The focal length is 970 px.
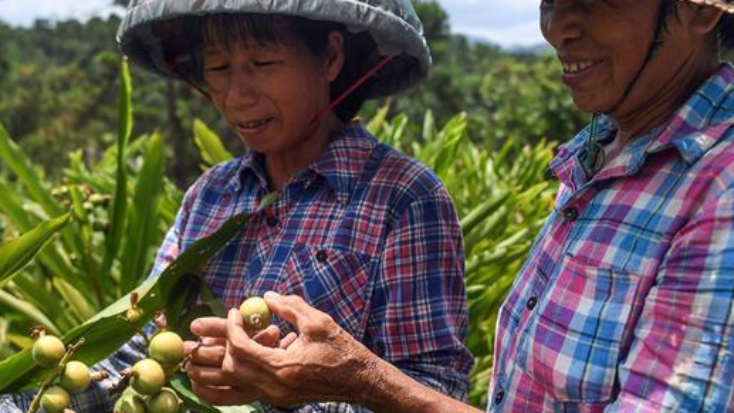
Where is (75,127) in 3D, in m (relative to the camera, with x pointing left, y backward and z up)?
(6.49, -21.05, 1.77)

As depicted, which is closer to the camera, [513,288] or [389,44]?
[513,288]

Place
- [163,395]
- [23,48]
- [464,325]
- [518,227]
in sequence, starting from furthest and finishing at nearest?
[23,48] → [518,227] → [464,325] → [163,395]

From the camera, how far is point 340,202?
149 cm

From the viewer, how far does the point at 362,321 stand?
142cm

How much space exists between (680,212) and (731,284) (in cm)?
11

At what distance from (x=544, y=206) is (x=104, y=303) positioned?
151cm

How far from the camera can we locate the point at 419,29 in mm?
1605

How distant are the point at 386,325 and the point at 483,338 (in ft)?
4.63

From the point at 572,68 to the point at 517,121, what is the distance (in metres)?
13.4

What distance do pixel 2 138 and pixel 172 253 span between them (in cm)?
102

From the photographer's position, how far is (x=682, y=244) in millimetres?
1033

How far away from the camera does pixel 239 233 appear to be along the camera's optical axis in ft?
5.08

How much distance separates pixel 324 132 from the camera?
160 cm

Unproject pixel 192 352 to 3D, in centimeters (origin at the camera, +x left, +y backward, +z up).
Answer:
(20, -111, -17)

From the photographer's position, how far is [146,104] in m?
16.2

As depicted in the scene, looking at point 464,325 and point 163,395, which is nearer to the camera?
point 163,395

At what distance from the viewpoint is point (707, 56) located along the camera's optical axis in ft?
3.93

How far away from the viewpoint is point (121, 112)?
241cm

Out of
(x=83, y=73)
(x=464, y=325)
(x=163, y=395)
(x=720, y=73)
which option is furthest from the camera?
(x=83, y=73)

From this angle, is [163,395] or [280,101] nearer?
[163,395]

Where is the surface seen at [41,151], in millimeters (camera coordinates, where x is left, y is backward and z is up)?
(7911, -22892, 1345)

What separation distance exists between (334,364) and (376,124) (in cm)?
326
